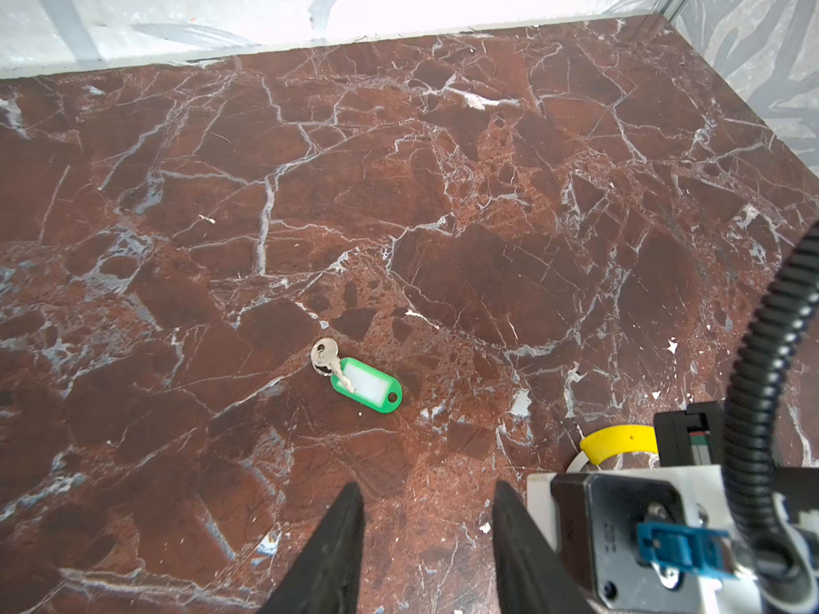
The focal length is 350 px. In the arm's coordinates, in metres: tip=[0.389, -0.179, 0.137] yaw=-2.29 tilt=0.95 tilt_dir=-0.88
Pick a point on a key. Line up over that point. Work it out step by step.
Key: at (324, 356)
Spot straight below the gripper: (377, 498)
Offset right in the picture: about -0.039 m
Offset up in the picture: about 0.078 m
Picture right, in the arm's axes = (cos(yaw), sin(yaw)) = (cos(-2.29), sin(-2.29)) = (-0.659, -0.752)
Picture up, in the arm's axes = (-sin(yaw), cos(yaw)) = (0.752, -0.659)
Move = offset right * picture right + offset up * picture up = -0.039 * (-0.659, -0.752) + 0.078 * (0.752, -0.659) = (0.084, -0.022) m
New position = tip + move = (0.389, -0.179) + (0.084, -0.022) = (0.473, -0.201) m
Distance to move = sqrt(0.084^2 + (-0.022)^2) = 0.087 m
Lined up before moving (within 0.02 m)? 0.087 >= 0.02, so no
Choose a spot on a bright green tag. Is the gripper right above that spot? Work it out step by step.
Bright green tag: at (375, 393)
Spot straight below the gripper: (377, 498)
Offset right in the picture: about -0.005 m
Offset up in the picture: about 0.057 m
Picture right, in the arm's axes = (cos(yaw), sin(yaw)) = (cos(-2.29), sin(-2.29)) = (-0.659, -0.752)
Picture up, in the arm's axes = (-sin(yaw), cos(yaw)) = (0.752, -0.659)
Move = offset right * picture right + offset up * picture up = -0.005 * (-0.659, -0.752) + 0.057 * (0.752, -0.659) = (0.046, -0.034) m
New position = tip + move = (0.389, -0.179) + (0.046, -0.034) = (0.435, -0.213) m
Distance to move = sqrt(0.046^2 + (-0.034)^2) = 0.057 m
Lined up (within 0.02 m)? 0.057 >= 0.02, so no
